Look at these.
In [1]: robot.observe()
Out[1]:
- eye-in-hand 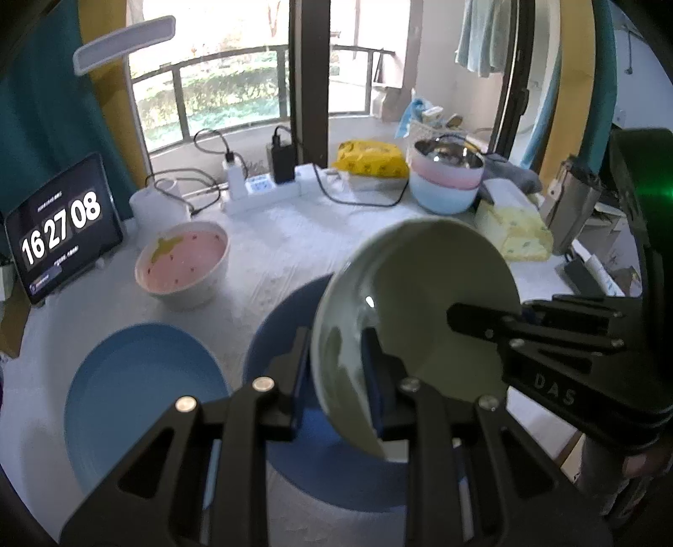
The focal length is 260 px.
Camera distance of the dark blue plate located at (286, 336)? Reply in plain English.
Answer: I'd say 16.7 centimetres.
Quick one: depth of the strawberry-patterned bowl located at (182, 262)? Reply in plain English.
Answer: Looks like 29.4 centimetres.
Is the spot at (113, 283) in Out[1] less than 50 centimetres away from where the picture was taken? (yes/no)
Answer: yes
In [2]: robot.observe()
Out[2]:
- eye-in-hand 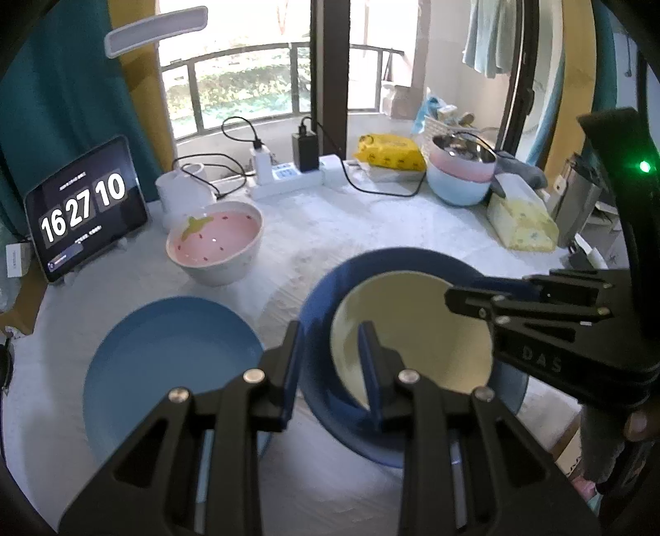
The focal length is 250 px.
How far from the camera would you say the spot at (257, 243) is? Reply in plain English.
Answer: Around 25.9 centimetres.
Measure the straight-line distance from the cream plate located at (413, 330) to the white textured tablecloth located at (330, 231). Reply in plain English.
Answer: About 19.6 centimetres.
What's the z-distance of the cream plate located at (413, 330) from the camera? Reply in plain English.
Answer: It's 19.8 centimetres away.
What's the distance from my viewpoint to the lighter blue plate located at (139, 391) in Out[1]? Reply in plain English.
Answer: It's 17.8 centimetres away.
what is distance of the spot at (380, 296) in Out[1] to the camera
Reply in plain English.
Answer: The depth is 15.3 centimetres.
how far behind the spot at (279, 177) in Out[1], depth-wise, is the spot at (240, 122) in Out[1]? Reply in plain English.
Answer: Looks like 122.2 centimetres.
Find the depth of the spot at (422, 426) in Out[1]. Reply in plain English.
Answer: 5.9 centimetres, roughly.
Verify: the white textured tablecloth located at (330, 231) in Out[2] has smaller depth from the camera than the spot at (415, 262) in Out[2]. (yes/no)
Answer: no
